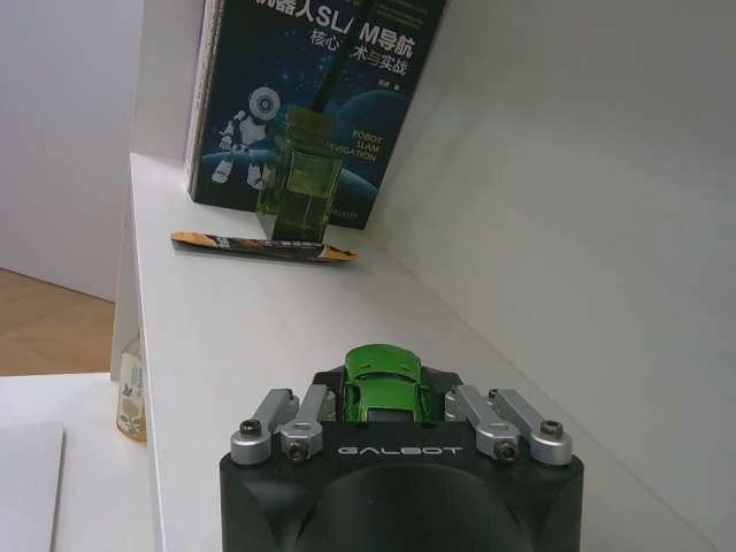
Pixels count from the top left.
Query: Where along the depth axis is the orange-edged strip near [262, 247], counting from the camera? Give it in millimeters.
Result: 365 millimeters
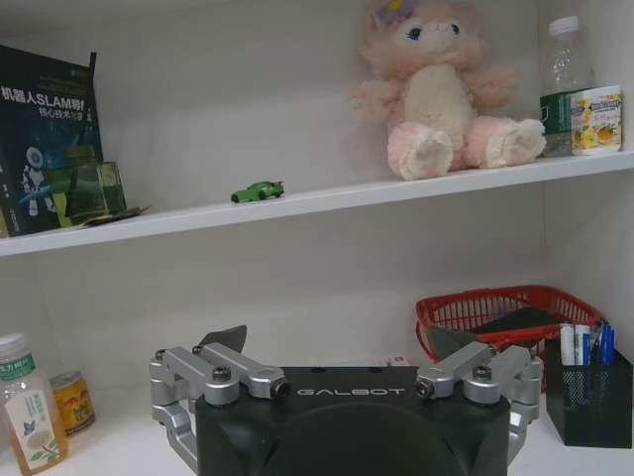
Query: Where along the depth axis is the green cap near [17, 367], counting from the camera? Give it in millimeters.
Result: 558 millimeters
